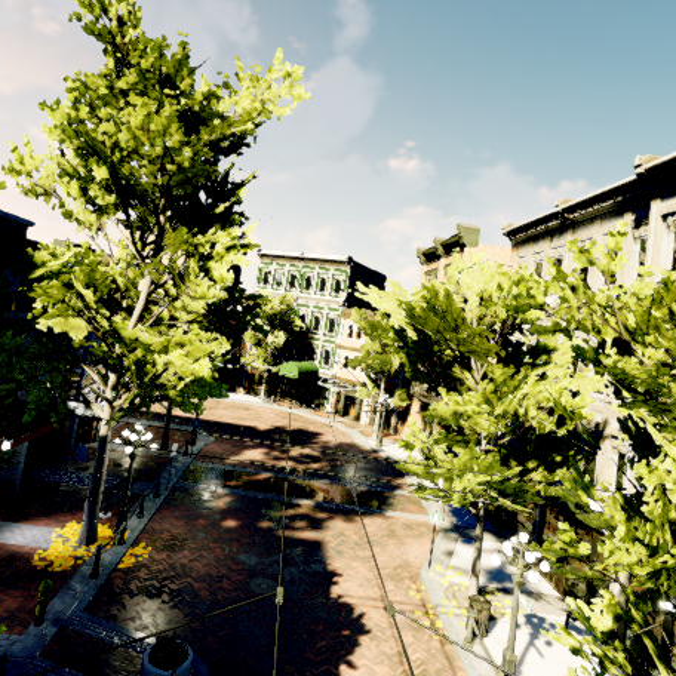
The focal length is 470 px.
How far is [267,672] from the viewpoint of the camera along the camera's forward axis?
12.0 m

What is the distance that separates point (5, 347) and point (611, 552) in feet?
27.6

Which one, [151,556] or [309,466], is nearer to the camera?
[151,556]

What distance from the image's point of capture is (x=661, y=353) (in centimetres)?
676

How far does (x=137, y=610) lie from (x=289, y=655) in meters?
4.20

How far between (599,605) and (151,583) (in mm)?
11595

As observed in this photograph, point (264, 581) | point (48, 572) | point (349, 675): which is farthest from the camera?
point (264, 581)

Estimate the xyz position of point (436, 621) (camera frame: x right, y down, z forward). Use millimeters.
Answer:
(2874, 8262, 15222)

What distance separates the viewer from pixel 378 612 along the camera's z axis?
15.1 m

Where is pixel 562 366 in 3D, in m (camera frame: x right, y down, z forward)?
(6.95, 0.80, 15.21)

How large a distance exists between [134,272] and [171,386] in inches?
191

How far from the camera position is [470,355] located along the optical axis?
578 inches

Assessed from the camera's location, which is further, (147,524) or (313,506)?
(313,506)

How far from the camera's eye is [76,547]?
1530cm

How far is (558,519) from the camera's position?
60.8 feet

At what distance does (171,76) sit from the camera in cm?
1231

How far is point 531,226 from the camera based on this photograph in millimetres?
21693

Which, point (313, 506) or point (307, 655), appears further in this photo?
point (313, 506)

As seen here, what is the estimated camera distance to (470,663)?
13.4 m

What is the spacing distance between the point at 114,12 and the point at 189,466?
65.5ft

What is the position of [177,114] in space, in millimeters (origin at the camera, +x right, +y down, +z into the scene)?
(-4500, -6253, 12457)

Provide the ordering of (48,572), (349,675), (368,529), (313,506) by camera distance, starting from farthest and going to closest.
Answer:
(313,506) → (368,529) → (48,572) → (349,675)

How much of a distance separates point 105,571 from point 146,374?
5696 millimetres
